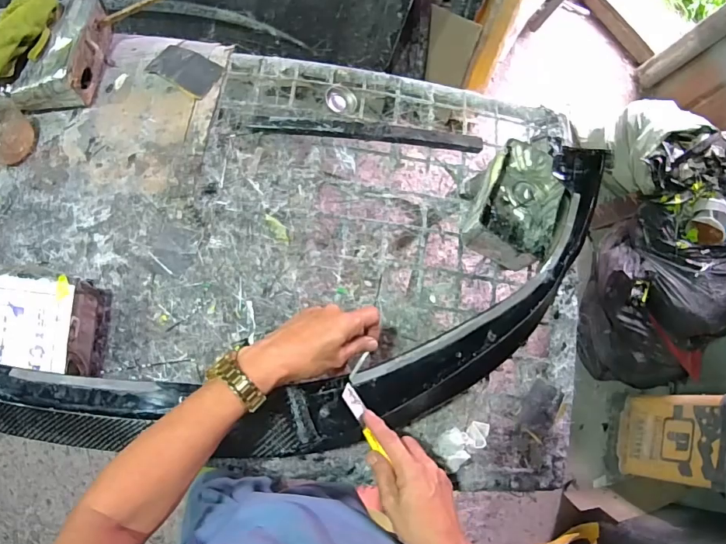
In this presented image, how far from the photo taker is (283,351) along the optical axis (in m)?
0.43

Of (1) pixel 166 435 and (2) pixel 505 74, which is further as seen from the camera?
(2) pixel 505 74

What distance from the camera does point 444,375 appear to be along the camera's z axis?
21.20 inches

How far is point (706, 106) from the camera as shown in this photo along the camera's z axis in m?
1.64

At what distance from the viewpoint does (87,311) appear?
0.55 metres

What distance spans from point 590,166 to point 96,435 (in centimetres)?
74.5

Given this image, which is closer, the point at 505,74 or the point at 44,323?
the point at 44,323

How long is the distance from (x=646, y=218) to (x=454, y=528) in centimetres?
143.0

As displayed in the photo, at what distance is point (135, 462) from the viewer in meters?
0.33

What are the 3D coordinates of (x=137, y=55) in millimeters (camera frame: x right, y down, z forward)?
(-366, -365, 663)

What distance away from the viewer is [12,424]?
438 mm

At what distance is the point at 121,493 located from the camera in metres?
0.31

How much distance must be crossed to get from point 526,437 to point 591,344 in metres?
1.11

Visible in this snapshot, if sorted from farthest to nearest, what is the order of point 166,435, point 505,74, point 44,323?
point 505,74, point 44,323, point 166,435

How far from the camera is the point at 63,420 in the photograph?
1.447ft

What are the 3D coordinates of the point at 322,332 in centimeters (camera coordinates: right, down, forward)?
(-3.9, 5.8, 45.6)

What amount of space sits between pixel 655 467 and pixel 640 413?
0.22 meters

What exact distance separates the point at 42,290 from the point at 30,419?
15.3 cm

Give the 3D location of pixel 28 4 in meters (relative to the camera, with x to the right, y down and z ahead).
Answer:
(-0.486, -0.409, 0.489)

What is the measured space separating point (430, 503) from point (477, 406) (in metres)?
0.23

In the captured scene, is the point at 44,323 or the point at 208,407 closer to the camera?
the point at 208,407

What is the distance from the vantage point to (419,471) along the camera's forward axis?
1.426 ft

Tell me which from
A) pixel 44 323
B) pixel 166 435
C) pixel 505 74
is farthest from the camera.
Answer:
pixel 505 74
